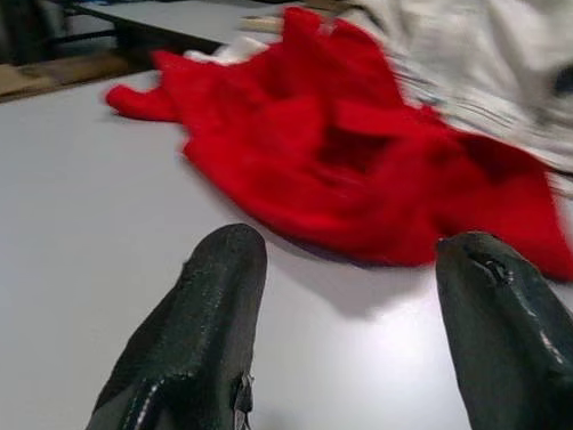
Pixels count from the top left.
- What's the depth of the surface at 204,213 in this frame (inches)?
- 12.9 in
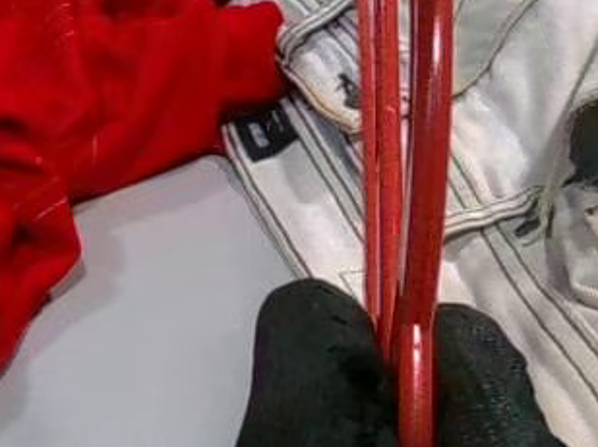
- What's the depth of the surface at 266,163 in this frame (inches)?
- 12.6 in
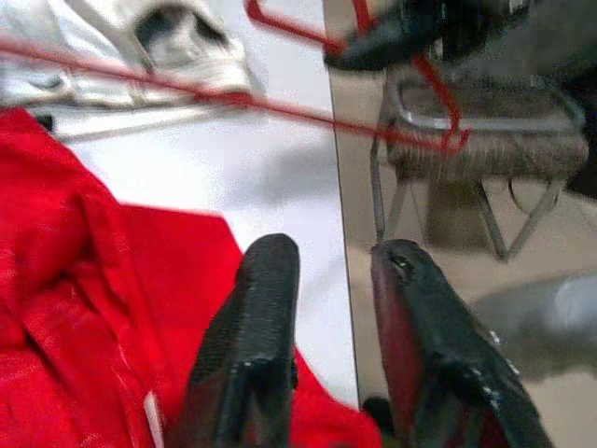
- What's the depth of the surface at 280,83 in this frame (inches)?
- 16.5 in
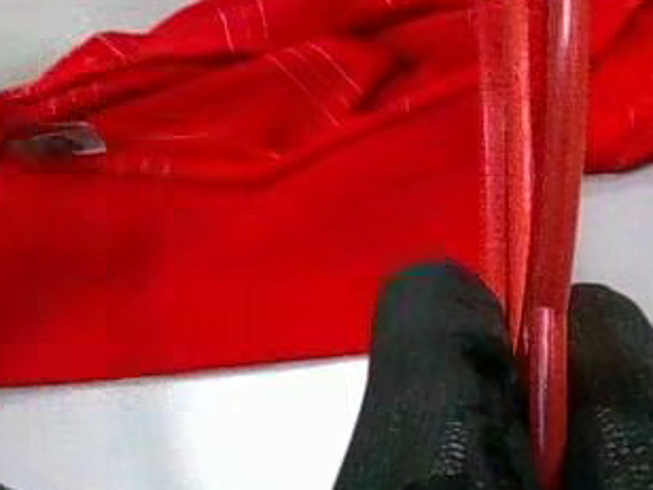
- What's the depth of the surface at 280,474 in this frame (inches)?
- 8.9 in
